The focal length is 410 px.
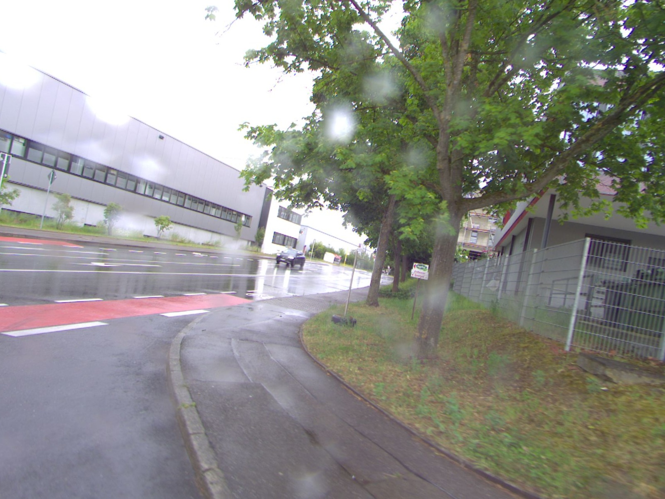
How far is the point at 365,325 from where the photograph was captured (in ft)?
33.8

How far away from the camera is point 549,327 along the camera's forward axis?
7.68m

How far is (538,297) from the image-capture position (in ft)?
23.1

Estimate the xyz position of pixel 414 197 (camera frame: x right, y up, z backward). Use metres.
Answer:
(1.08, 0.66, -5.44)

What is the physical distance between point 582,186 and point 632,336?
124 inches

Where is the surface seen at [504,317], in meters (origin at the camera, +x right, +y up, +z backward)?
(3.76, -1.44, -8.99)

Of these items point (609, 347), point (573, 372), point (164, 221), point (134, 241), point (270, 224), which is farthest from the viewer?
point (270, 224)

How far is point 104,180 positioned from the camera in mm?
32856

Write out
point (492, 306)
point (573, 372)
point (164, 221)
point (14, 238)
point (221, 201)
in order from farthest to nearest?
point (221, 201)
point (164, 221)
point (14, 238)
point (492, 306)
point (573, 372)

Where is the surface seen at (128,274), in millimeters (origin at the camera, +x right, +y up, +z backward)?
(-6689, -797, -13342)

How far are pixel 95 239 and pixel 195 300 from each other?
51.2ft

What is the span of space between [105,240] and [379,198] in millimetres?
16895

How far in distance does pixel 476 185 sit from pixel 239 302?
8039 mm

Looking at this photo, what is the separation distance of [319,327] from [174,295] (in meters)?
4.56

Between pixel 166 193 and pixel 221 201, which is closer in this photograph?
pixel 166 193

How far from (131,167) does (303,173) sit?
3289cm

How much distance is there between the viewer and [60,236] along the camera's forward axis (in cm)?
2082

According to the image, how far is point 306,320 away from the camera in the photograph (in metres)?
10.1

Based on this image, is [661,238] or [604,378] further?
[661,238]

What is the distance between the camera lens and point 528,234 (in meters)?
18.1

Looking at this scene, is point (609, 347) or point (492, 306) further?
point (492, 306)

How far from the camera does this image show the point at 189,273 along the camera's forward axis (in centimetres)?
1721

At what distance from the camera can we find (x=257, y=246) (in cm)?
5519
